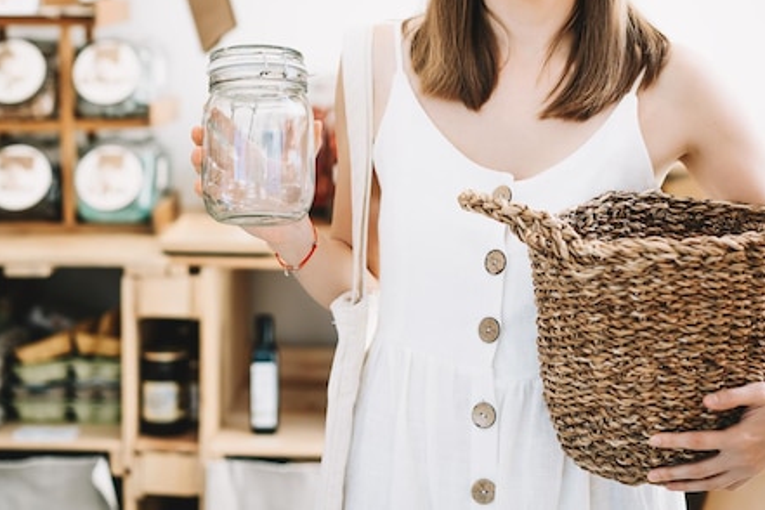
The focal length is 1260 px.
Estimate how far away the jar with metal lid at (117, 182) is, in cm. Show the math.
Edges: (74, 176), (170, 176)
Real span ≈ 21.2 cm
Span in the image = 170 - 74 = 96 px
Distance = focal length × real span / span in the image = 1260 × 21.2 / 96 = 278.2 cm
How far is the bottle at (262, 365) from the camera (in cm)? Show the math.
Edges: (265, 312), (264, 433)
Real span ≈ 24.8 cm
Span in the image = √((265 - 264)² + (433 - 312)²) = 121 px
Distance = focal length × real span / span in the image = 1260 × 24.8 / 121 = 258.2 cm
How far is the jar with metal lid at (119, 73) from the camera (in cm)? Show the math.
Edges: (72, 76), (167, 76)
Real span ≈ 20.7 cm
Span in the image = 167 - 72 = 95 px
Distance = focal length × real span / span in the image = 1260 × 20.7 / 95 = 274.5 cm
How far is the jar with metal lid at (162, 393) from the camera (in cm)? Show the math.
Edges: (166, 350), (166, 435)
Real span ≈ 17.8 cm
Span in the image = 435 - 350 = 85 px
Distance = focal length × real span / span in the image = 1260 × 17.8 / 85 = 263.9 cm
